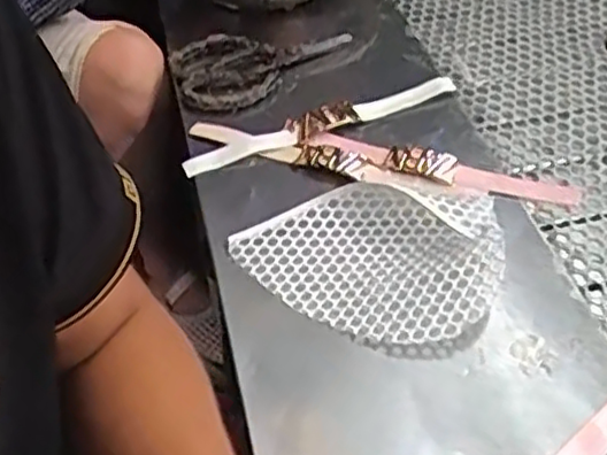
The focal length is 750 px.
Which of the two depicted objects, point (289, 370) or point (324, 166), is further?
point (324, 166)

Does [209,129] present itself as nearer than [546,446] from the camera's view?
No

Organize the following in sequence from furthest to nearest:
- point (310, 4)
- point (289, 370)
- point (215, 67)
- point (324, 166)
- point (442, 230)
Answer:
1. point (310, 4)
2. point (215, 67)
3. point (324, 166)
4. point (442, 230)
5. point (289, 370)

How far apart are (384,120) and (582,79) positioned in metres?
0.211

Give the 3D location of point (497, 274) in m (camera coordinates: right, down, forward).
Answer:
(0.134, 0.032, 0.521)

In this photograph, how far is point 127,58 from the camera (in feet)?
2.448

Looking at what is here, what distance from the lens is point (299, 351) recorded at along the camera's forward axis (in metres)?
0.511

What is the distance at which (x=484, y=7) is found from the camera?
0.817 m

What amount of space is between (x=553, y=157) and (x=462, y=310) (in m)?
0.224

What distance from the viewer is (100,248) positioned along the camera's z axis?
0.328 meters

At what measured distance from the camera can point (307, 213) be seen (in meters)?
0.585

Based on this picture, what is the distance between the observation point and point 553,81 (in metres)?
0.727

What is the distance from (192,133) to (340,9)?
232 mm

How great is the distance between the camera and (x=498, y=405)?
0.481m

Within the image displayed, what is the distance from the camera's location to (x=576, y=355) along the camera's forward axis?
494mm

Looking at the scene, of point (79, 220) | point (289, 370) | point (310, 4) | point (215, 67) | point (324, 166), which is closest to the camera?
point (79, 220)

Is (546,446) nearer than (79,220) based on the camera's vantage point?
No

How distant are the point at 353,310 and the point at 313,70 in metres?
0.288

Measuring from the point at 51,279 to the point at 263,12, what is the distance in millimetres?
562

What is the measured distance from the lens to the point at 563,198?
2.027ft

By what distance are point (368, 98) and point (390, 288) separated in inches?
8.79

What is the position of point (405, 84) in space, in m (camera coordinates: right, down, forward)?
(0.095, -0.133, 0.700)

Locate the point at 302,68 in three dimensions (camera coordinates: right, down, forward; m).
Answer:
(-0.001, -0.154, 0.725)
